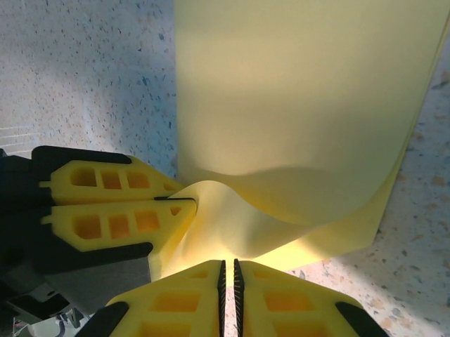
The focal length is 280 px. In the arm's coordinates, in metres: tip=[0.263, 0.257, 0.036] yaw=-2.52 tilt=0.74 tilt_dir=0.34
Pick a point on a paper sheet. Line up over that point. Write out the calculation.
Paper sheet: at (300, 93)
Spot straight below the gripper: (271, 243)
Offset right in the image: about 0.009 m
Offset up in the image: about 0.059 m
Image right, in the arm's axes = (cos(yaw), sin(yaw)) = (cos(-2.52), sin(-2.52)) = (-0.813, -0.582)
Image up, in the arm's axes = (-sin(yaw), cos(yaw)) = (0.582, -0.813)
Move = offset right * image right + offset up * image up = 0.009 * (-0.813, -0.582) + 0.059 * (0.582, -0.813) = (0.027, -0.053) m
Target = tip + move = (0.263, 0.257) + (0.027, -0.053) = (0.290, 0.204) m
Length of the move = sqrt(0.027^2 + (-0.053)^2) = 0.059 m
Lined up already (within 0.02 m)? 0.059 >= 0.02, so no
